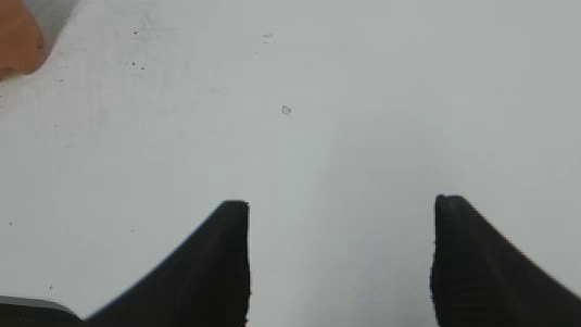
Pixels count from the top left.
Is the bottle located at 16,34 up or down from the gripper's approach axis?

Down

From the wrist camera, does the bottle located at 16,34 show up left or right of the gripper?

Left

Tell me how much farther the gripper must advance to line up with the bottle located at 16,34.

0.305 m

